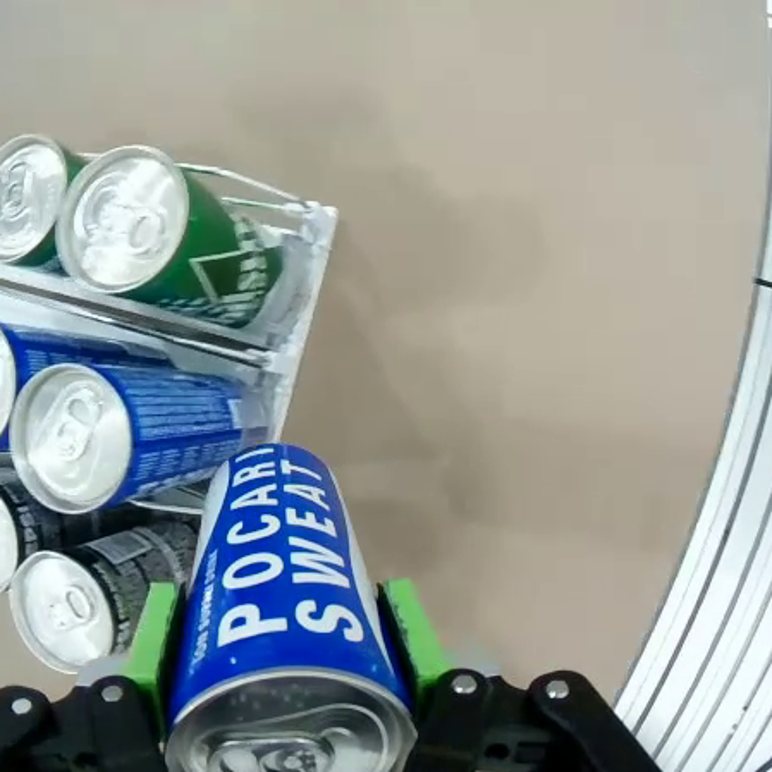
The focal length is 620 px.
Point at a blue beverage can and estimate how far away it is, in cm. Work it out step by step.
Pixel: (272, 594)
Endpoints: (180, 635), (381, 625)
Size in the image = sqrt((381 - 180)^2 + (635 - 625)^2) = 201 px
Physical size ≈ 4.2 cm
Depth = focal length * physical size / size in the image = 620 * 4.2 / 201 = 13.0 cm
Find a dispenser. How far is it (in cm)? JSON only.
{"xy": [301, 260], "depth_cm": 30.3}
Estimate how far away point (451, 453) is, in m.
0.303
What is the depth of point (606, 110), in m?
0.265
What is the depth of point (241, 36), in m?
0.320
